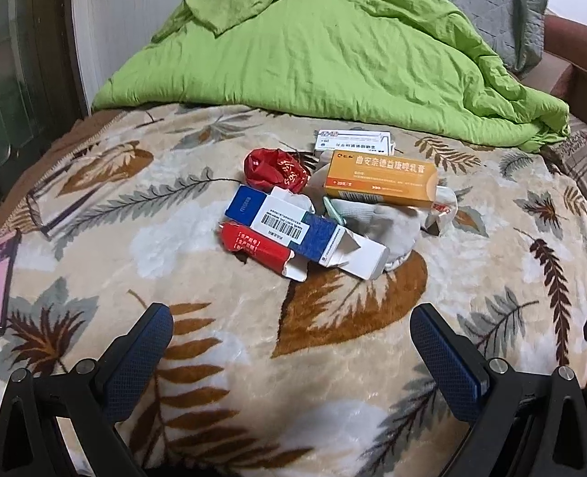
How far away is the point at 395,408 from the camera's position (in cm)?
16.1

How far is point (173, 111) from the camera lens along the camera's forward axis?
20.21 inches

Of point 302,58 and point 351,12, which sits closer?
point 302,58

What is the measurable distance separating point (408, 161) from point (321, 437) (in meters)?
0.244

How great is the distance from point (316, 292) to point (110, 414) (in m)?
0.185

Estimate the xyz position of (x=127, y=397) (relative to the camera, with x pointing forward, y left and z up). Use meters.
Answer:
(0.068, 0.053, -0.052)

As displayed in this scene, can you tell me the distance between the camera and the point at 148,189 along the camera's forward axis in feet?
1.073

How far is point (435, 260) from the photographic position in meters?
0.259

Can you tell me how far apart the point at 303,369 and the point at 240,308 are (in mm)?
68

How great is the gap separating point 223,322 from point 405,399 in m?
0.146

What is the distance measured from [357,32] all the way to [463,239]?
22.35 inches

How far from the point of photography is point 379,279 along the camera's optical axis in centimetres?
24.1

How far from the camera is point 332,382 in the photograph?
6.85 inches

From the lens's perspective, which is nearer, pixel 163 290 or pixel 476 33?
pixel 163 290

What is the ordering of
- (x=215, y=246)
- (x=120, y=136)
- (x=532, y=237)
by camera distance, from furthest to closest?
(x=120, y=136) → (x=532, y=237) → (x=215, y=246)

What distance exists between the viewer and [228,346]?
0.185m

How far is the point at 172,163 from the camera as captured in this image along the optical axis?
1.204 feet

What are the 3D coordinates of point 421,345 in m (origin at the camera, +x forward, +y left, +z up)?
(0.101, -0.053, -0.045)

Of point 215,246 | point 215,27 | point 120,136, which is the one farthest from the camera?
point 215,27

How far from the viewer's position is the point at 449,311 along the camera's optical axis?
0.212 metres

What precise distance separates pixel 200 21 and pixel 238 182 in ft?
1.692

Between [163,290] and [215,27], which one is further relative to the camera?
[215,27]

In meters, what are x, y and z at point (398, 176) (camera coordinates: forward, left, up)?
(0.241, -0.097, 0.056)
